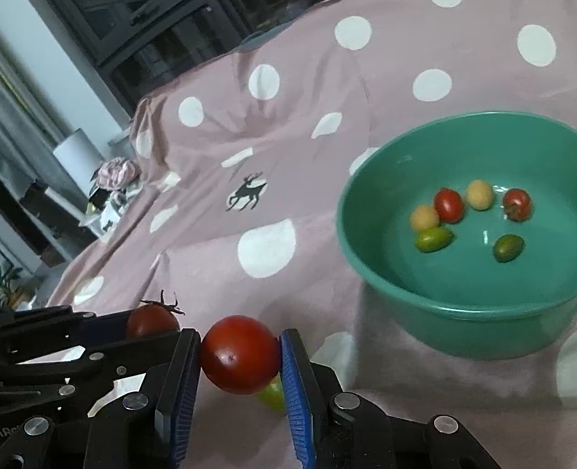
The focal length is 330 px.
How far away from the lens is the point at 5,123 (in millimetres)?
1133

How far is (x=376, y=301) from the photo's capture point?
0.232 metres

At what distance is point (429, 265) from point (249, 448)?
0.192 m

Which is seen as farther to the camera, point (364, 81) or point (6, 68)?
point (6, 68)

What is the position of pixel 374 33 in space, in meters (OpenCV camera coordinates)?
(0.166, -0.357, 0.507)

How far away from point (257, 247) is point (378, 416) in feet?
0.935

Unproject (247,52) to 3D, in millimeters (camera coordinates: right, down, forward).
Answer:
(-71, -367, 598)

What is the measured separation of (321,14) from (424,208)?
0.477m

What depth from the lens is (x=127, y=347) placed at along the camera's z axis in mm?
134

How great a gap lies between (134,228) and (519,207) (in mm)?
640

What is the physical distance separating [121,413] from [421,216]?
26.6 cm

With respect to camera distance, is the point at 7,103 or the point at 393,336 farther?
the point at 7,103

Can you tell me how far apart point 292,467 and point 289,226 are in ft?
0.759

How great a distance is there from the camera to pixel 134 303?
36.6cm

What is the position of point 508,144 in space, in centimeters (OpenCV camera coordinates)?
(19.5, -7.9, 23.8)

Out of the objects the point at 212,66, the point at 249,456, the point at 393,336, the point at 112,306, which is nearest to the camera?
the point at 249,456

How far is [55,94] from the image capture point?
119.0cm

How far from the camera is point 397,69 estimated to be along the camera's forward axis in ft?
1.642

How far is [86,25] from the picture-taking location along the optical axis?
1087mm

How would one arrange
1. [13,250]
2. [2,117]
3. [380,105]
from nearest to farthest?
[380,105] < [2,117] < [13,250]

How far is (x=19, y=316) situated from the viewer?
15.4cm

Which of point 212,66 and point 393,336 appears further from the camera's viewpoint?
point 212,66

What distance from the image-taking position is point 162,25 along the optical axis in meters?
1.095
